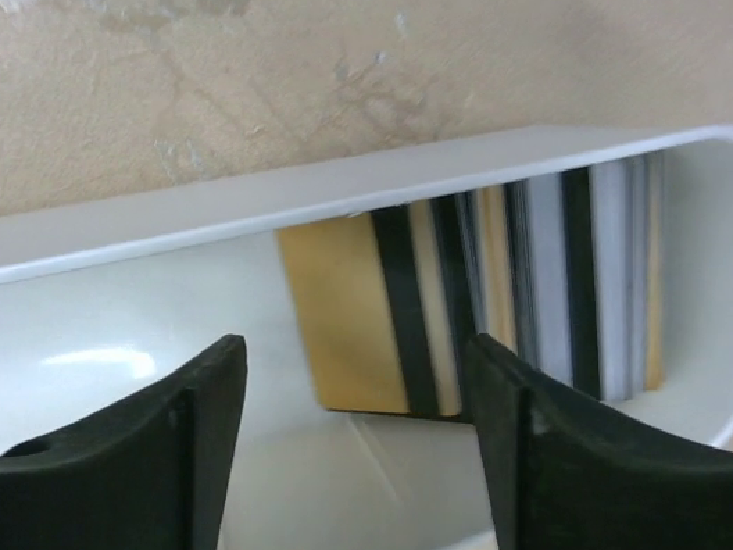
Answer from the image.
Input: Range to the spot at (679, 196)? Answer in m.
Output: I'd say 0.170 m.
Input: How far does the camera sit from the spot at (636, 477)? Answer in m.
Output: Approximately 0.061 m.
Input: Which is farther from the spot the photo was taken from, the spot at (675, 263) or the spot at (587, 464)?
Output: The spot at (675, 263) is more distant.
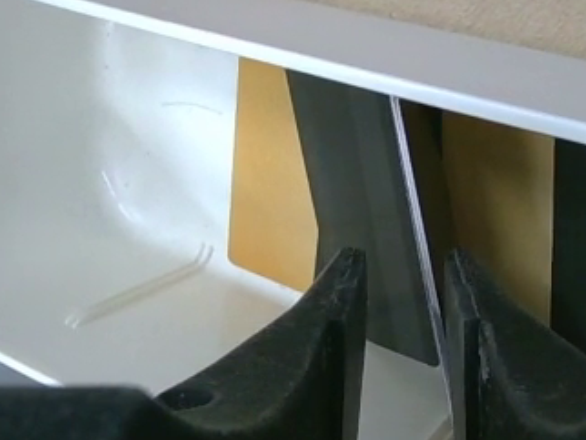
Input: Range to the spot at (386, 297)? Answer in m.
Output: I'd say 0.198 m.
Input: How far does the camera sit from the spot at (95, 270)? Answer in m.
Output: Approximately 0.247 m.
Input: Which is farther from the spot the photo was taken from, the spot at (0, 371) or the spot at (377, 246)?
Output: The spot at (0, 371) is more distant.
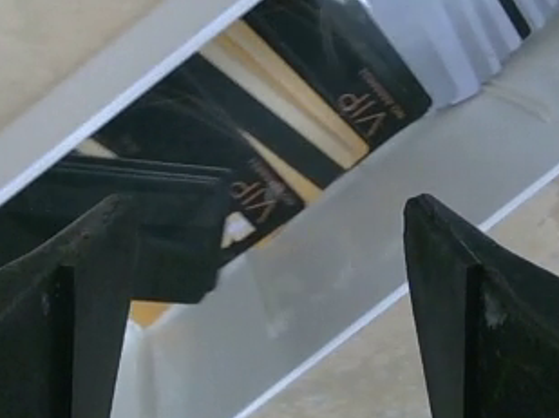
Input: Range to the spot at (454, 145)? Answer in m.
Output: I'd say 0.250 m.
Input: How far does the camera sit from the spot at (89, 312)? Answer in m.
Output: Approximately 0.113 m.
Input: Which is farther from the spot the photo was taken from, the spot at (344, 178) or the spot at (483, 171)?
Output: The spot at (344, 178) is more distant.
